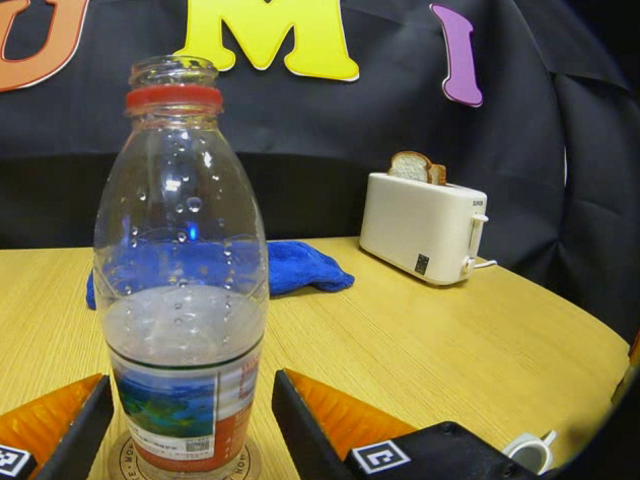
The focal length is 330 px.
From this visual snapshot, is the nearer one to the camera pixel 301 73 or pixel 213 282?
pixel 213 282

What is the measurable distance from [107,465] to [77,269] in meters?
0.331

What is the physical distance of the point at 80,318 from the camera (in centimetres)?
23.7

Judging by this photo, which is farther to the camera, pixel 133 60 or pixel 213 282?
pixel 133 60

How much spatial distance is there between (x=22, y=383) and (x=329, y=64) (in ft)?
2.132

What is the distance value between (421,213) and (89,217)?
0.500 meters

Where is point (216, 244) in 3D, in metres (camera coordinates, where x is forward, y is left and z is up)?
(0.086, 0.028, -0.001)

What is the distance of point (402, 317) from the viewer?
0.350m

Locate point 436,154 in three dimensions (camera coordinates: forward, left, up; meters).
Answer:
(0.689, -0.280, 0.210)

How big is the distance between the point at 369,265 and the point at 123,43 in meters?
0.550

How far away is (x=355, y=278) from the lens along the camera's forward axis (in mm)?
439

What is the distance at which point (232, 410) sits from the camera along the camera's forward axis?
101 millimetres

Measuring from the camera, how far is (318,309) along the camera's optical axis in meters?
0.341

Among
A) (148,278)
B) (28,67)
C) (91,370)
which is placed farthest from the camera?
(28,67)

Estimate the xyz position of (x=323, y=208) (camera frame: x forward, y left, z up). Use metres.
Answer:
(0.587, -0.007, 0.063)

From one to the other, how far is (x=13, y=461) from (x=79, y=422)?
1.43 inches

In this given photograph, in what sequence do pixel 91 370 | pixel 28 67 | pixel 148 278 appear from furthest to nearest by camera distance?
pixel 28 67
pixel 91 370
pixel 148 278

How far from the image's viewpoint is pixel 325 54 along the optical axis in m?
0.502

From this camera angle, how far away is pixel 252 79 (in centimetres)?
45.2

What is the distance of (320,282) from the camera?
385 millimetres

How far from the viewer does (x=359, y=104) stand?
1.840 feet

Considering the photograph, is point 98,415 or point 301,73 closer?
point 98,415

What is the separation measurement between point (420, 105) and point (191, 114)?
67.5 centimetres
